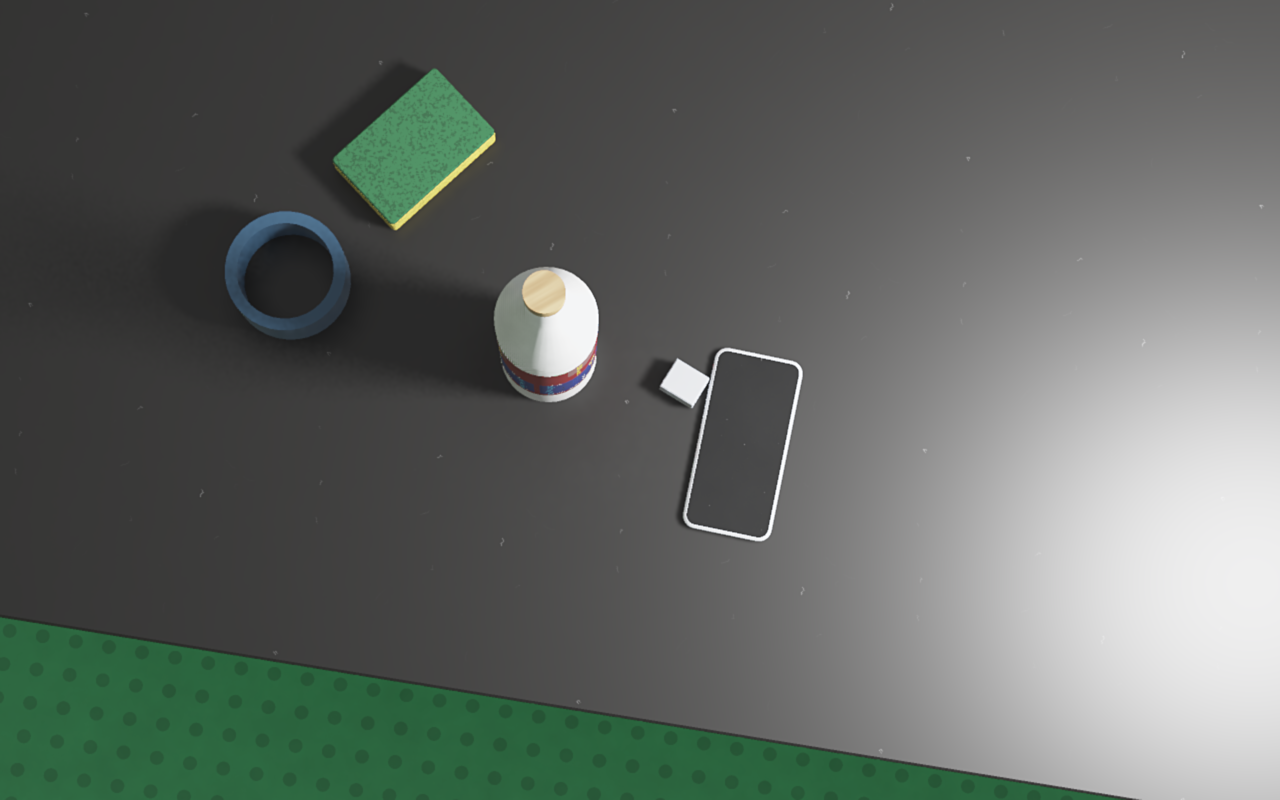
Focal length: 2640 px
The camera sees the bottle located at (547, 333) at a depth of 1.89 m.
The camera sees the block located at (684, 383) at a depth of 2.10 m.
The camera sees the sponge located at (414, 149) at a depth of 2.11 m.
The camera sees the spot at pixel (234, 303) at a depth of 2.07 m.
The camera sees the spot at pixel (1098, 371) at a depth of 2.13 m.
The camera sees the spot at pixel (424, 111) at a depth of 2.11 m.
